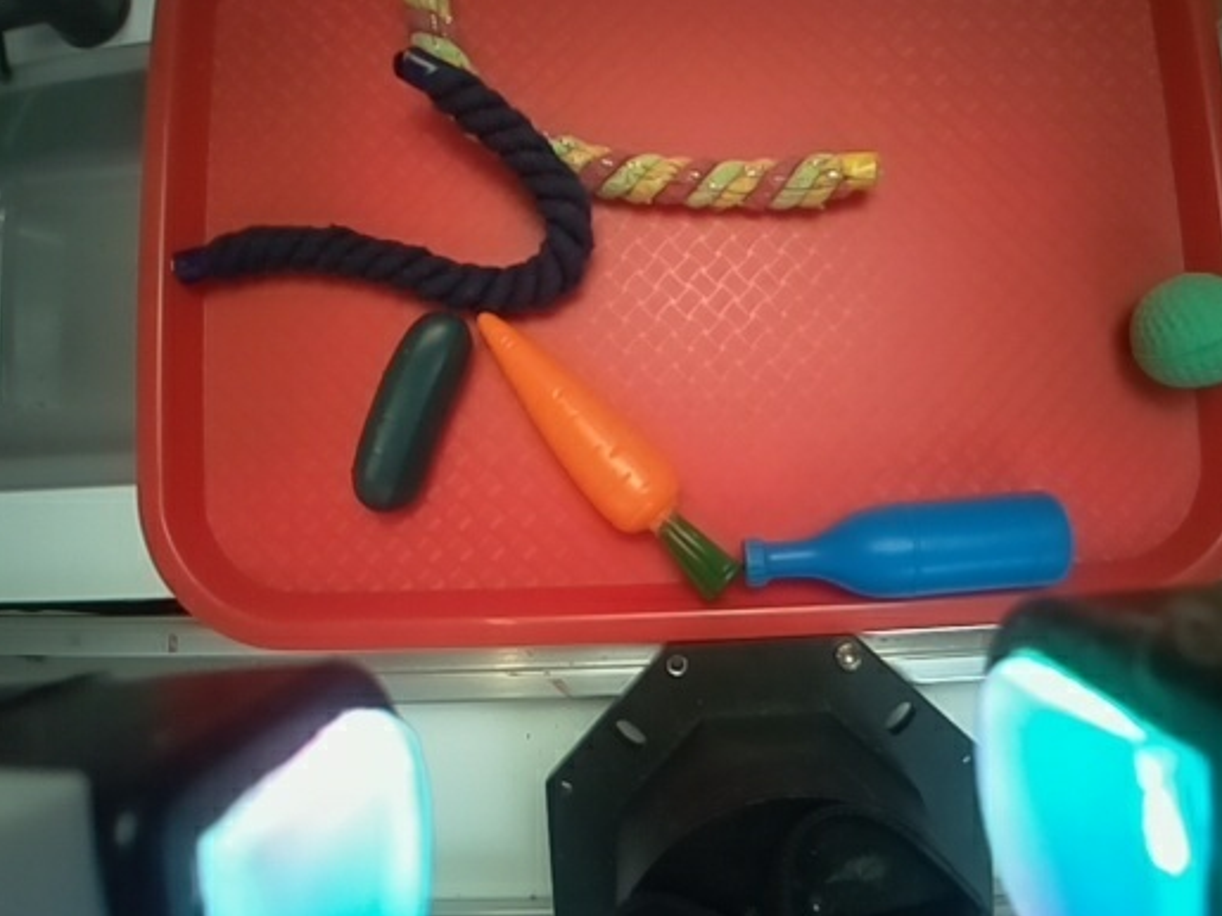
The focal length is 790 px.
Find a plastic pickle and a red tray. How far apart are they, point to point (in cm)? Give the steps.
Plastic pickle: pixel (409, 411), depth ≈ 26.0 cm
Red tray: pixel (983, 1), depth ≈ 29.6 cm
Offset across the image ≈ 26.3 cm
Depth offset = 29.6 - 26.0 = 3.6 cm
Total distance = √(offset across the image² + depth offset²) = √(26.3² + 3.6²) = 26.5 cm
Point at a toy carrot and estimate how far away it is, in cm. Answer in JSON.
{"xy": [582, 430], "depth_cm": 26.1}
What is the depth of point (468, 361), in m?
0.281
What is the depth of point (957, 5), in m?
0.295
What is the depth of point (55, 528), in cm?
28.0
